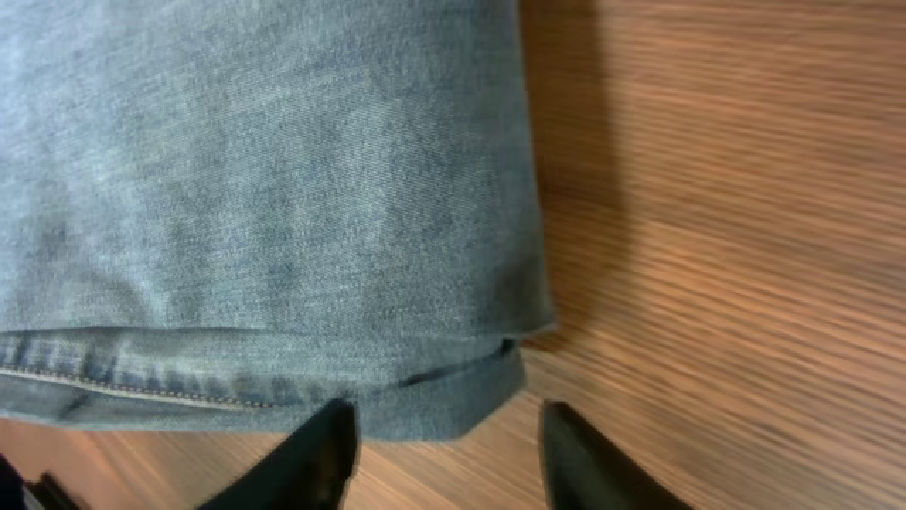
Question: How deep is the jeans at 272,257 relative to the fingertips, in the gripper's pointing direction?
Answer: 2.3 in ahead.

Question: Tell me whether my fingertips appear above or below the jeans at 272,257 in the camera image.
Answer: The fingertips appear below the jeans at 272,257 in the camera image.

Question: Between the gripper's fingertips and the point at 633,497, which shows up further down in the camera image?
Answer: In the camera image, the point at 633,497 appears further down.

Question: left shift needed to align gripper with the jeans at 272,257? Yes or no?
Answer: Yes

